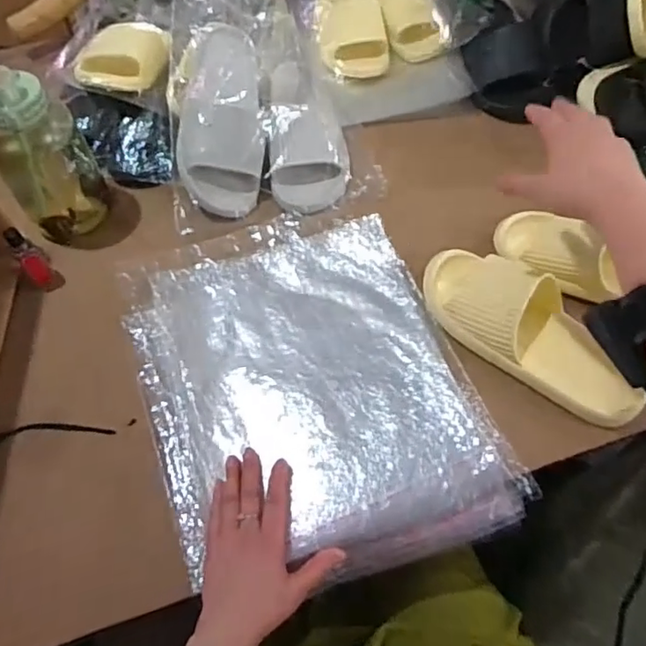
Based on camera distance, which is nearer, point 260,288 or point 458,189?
point 260,288

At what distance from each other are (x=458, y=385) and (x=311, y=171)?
358 millimetres

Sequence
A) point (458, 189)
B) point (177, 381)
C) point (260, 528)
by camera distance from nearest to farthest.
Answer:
point (260, 528) < point (177, 381) < point (458, 189)

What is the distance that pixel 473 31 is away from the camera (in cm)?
97.0

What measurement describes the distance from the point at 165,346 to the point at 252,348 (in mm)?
100

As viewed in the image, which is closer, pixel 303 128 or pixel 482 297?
pixel 482 297

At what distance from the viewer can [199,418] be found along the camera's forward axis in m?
0.626

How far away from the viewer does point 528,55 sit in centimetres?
88.7

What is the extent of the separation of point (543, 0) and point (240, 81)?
0.503 metres

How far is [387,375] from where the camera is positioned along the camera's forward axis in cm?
64.2

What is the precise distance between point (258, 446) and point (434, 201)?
415mm

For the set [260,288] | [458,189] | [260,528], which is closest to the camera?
[260,528]

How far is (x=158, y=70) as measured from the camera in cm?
83.3

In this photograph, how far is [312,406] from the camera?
24.78 inches

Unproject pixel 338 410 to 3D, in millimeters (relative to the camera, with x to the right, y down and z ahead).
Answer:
(17, 95, 625)

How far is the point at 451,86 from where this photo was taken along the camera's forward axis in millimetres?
870

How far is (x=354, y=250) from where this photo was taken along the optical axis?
726 millimetres

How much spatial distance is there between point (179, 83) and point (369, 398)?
1.680 ft

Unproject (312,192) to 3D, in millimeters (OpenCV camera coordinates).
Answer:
(-14, -178, 786)

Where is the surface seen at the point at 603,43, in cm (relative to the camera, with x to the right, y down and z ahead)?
(39.3, -39.1, 80.7)

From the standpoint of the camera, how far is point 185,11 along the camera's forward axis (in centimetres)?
80.9

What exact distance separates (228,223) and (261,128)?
131 millimetres

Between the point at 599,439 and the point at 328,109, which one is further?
the point at 328,109
